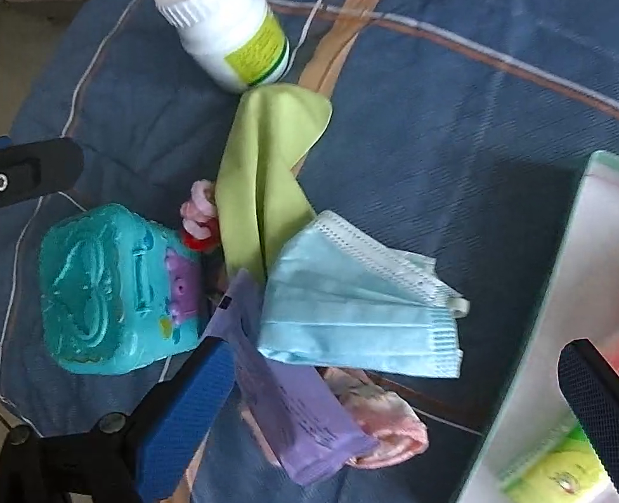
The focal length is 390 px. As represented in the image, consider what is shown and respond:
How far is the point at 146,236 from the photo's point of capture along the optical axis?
0.605 ft

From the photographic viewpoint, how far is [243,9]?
18.8 centimetres

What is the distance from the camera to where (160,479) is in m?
0.070

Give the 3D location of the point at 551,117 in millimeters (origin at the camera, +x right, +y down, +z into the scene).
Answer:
(141, -80, 189)

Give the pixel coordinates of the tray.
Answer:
[571,238]

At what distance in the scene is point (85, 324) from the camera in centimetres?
16.7

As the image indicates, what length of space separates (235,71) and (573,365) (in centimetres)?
23.4

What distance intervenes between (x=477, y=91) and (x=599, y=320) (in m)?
0.153

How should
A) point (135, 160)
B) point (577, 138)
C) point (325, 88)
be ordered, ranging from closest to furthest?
point (577, 138)
point (325, 88)
point (135, 160)

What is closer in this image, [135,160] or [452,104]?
[452,104]

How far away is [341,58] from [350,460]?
0.237 m

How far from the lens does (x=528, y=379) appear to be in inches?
6.89

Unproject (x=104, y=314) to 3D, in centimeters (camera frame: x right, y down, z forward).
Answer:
(-9.8, 3.0, 16.5)

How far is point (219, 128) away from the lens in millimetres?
253

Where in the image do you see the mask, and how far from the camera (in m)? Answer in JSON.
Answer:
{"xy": [361, 306], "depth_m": 0.167}

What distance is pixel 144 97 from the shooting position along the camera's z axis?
279 millimetres

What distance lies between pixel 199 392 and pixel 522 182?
192 millimetres

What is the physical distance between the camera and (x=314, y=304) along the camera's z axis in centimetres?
16.7

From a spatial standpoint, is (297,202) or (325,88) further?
(325,88)
